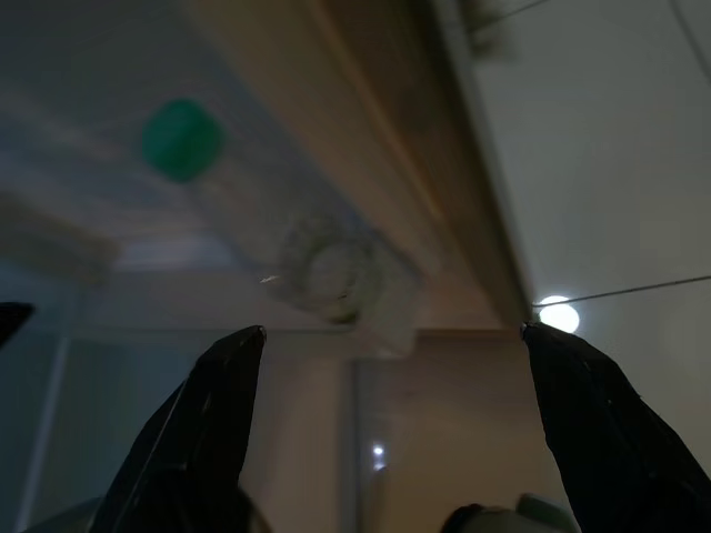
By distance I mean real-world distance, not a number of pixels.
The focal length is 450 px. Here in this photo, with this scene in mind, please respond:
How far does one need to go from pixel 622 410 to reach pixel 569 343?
0.064 ft

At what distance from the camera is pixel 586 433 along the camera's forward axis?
8.3 centimetres

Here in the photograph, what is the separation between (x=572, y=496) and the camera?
0.089 metres

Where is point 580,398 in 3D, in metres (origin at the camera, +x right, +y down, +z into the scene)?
(0.042, 0.026, 0.085)

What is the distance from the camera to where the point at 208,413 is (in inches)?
3.05

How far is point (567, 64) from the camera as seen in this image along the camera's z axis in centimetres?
84.2

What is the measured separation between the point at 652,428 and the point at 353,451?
0.683 metres

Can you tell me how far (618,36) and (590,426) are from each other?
38.48 inches

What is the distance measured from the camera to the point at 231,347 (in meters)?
0.096

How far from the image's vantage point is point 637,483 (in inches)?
2.72

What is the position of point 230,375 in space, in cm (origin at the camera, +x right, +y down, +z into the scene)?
(-2.5, 2.3, 8.9)

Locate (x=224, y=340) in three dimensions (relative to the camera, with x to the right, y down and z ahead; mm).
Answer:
(-30, 18, 102)

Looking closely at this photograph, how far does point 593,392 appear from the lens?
0.081 meters

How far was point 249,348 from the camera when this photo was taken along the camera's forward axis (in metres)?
0.104

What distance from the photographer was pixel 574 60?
84.1 cm
